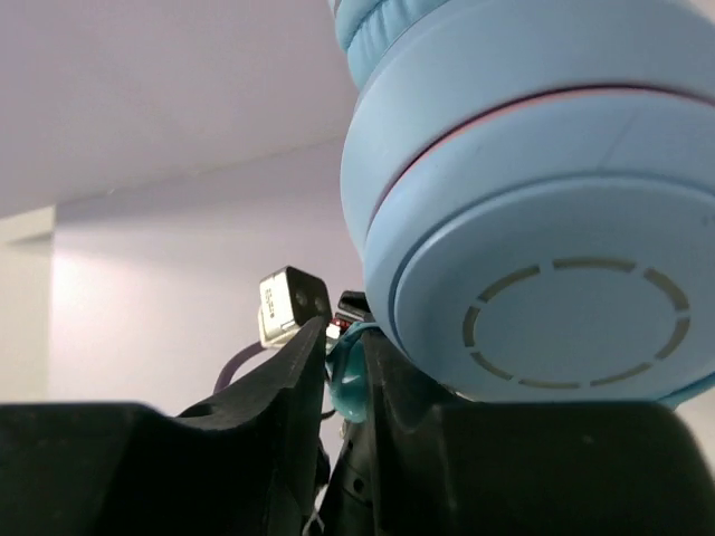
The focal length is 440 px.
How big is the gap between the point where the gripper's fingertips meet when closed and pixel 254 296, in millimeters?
635

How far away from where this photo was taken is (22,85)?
580mm

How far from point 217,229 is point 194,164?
12.6cm

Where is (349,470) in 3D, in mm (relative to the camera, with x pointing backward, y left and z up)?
(-209, 5, -95)

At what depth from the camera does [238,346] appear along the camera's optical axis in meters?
0.74

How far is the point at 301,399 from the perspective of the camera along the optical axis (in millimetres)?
108

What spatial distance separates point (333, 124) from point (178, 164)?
298mm

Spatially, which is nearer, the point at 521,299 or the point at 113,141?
the point at 521,299

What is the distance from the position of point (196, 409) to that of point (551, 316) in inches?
2.75

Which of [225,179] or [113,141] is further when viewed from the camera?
[225,179]

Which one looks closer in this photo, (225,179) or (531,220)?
(531,220)

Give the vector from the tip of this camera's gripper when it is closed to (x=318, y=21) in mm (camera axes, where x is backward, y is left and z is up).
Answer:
(-385, 44, 323)

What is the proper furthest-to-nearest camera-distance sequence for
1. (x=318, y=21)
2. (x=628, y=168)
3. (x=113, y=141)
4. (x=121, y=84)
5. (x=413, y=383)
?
1. (x=113, y=141)
2. (x=121, y=84)
3. (x=318, y=21)
4. (x=413, y=383)
5. (x=628, y=168)

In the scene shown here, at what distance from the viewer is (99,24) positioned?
504mm

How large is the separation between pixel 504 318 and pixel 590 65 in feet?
0.16

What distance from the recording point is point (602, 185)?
69mm

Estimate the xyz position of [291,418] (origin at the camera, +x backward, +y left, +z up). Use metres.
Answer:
(-0.098, 0.015, -0.033)

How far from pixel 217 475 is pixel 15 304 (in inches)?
42.42

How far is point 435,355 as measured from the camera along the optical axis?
0.332 feet

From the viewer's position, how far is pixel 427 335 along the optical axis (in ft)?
0.32

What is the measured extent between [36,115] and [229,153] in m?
0.28

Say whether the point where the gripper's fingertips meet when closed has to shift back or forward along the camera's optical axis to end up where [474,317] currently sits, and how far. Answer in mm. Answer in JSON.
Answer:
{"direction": "back", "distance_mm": 57}

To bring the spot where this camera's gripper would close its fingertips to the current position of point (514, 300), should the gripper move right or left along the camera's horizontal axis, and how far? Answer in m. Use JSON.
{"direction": "right", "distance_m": 0.036}

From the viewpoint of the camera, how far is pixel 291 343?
0.12m

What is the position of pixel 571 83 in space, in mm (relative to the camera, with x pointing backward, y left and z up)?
(-70, -34, 30)

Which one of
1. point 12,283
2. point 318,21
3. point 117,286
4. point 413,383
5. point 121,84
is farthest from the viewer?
point 12,283

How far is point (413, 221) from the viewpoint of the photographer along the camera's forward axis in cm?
8.4
